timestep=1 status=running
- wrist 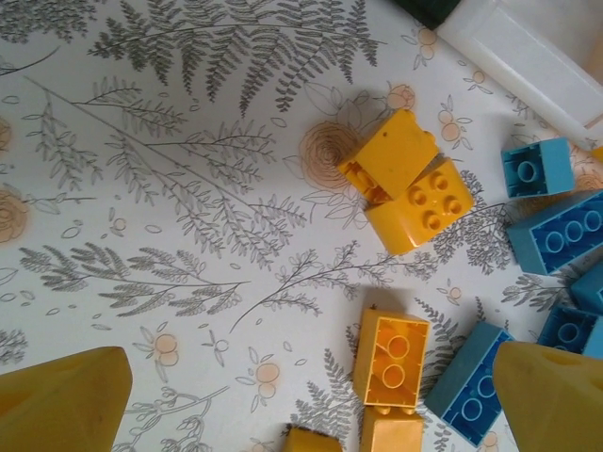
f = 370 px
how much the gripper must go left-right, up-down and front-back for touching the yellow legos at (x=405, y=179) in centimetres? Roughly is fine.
right: 5, up: 1, forward: 11
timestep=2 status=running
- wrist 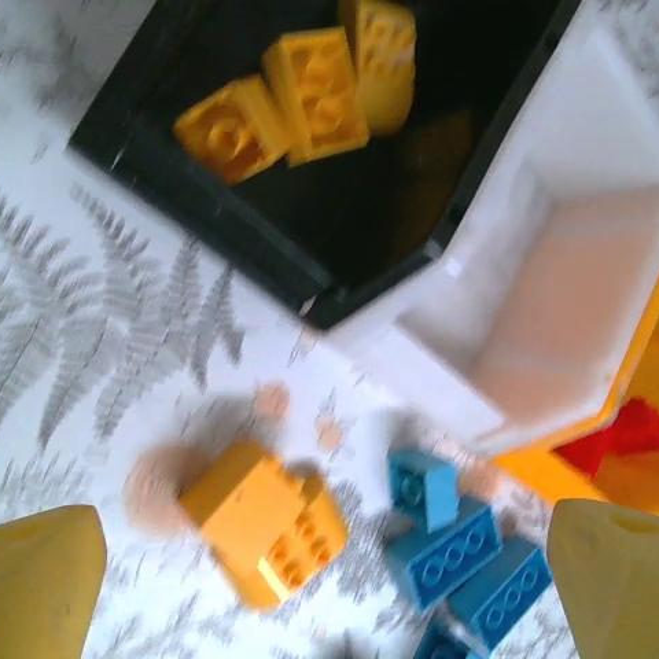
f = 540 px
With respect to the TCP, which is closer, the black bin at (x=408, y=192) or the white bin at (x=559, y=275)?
black bin
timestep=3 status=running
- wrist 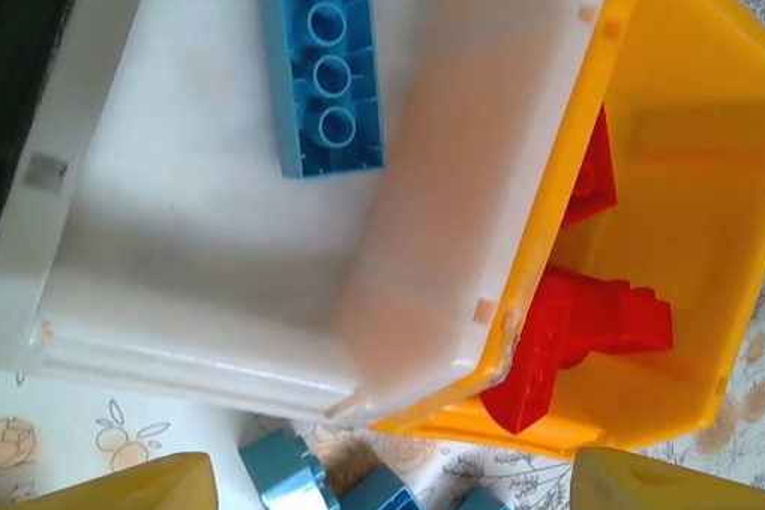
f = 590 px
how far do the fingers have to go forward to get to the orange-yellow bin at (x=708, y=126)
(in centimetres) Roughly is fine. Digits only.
18
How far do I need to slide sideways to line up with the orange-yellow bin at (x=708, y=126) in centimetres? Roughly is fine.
right: 14
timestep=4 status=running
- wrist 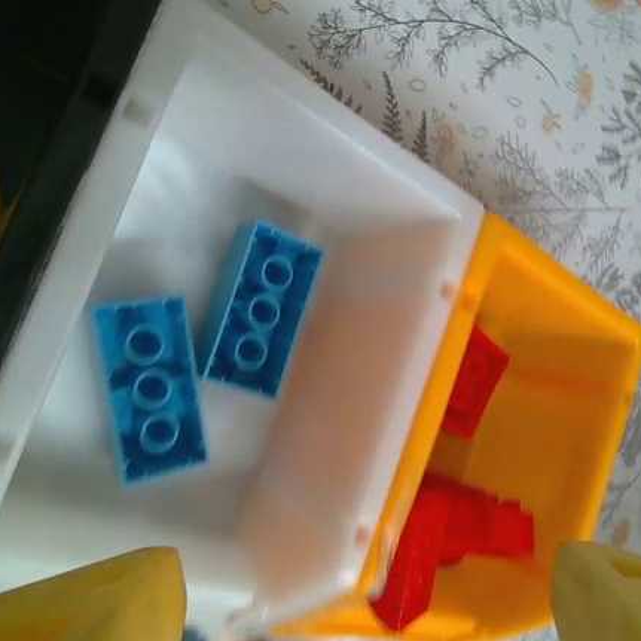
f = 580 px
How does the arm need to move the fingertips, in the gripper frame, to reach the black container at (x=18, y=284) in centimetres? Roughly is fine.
left: 8, up: 3, forward: 6
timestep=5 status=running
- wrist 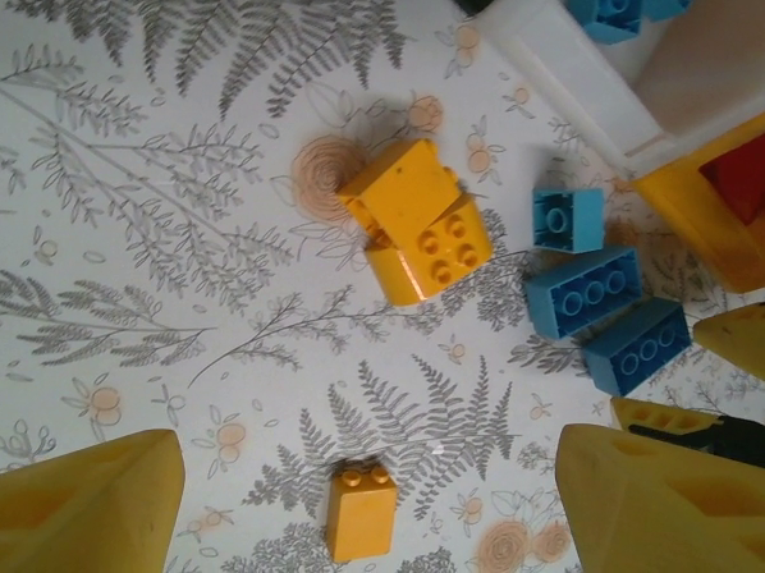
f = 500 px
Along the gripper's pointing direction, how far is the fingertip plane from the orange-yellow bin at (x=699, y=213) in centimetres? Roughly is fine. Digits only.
19
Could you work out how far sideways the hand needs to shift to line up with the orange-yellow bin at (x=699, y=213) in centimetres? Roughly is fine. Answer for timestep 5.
right: 18
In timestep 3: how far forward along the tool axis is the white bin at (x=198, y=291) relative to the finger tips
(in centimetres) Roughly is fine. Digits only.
11
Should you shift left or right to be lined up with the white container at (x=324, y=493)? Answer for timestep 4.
left
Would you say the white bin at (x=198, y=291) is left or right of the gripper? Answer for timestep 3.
left
